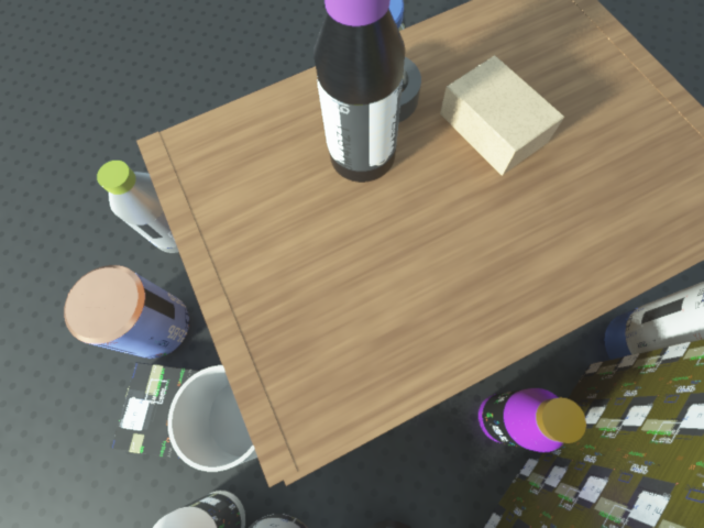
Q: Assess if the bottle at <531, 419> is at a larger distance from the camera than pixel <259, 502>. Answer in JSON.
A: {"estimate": false}
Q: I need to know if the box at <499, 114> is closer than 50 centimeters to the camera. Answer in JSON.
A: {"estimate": true}
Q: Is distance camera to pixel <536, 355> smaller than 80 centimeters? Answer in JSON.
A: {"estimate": true}
